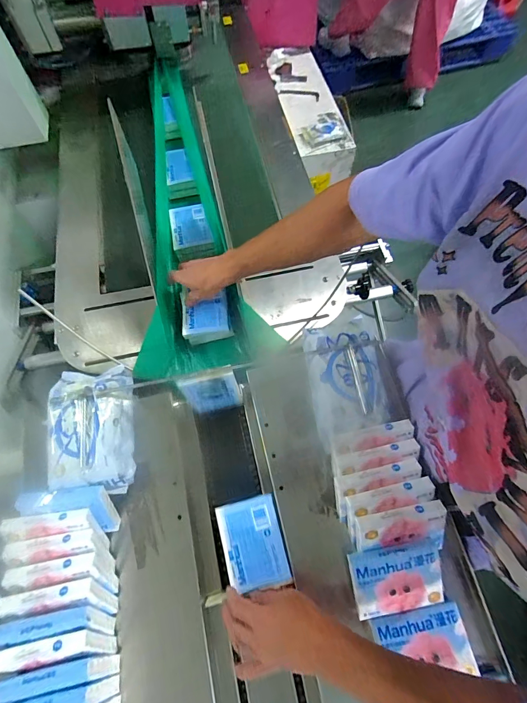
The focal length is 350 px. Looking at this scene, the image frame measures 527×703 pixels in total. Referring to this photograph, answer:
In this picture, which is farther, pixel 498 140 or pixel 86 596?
pixel 86 596

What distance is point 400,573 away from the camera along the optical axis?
461mm

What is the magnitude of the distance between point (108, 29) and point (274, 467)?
1.114 meters

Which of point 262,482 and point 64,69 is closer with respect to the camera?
point 262,482

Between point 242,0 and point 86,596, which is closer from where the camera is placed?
point 86,596

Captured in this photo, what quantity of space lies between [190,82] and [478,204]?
1.085 m

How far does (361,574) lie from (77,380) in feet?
1.663

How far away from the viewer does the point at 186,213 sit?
2.589 feet

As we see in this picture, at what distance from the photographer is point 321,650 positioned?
1.275 feet

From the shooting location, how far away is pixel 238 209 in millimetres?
870

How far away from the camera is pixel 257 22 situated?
1.231 m

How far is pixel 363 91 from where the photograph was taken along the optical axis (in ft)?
7.186

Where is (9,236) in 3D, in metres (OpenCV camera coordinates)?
(-0.769, -0.348, 1.067)

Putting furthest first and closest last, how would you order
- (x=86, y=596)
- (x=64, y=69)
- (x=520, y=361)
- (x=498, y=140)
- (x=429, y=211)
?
(x=64, y=69)
(x=86, y=596)
(x=429, y=211)
(x=520, y=361)
(x=498, y=140)

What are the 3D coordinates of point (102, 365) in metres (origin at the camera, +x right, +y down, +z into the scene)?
(-0.323, 0.029, 0.707)

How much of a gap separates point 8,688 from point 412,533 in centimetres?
51.7

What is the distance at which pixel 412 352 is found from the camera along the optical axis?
0.505 m

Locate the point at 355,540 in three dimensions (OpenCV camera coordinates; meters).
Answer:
(0.126, 0.261, 0.486)

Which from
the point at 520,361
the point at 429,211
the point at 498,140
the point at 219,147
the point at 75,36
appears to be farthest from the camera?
the point at 75,36

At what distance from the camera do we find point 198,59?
100.3cm

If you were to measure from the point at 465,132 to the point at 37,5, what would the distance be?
3.745ft

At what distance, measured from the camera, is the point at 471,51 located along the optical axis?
2.001 metres

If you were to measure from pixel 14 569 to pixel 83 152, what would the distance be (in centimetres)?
110.7
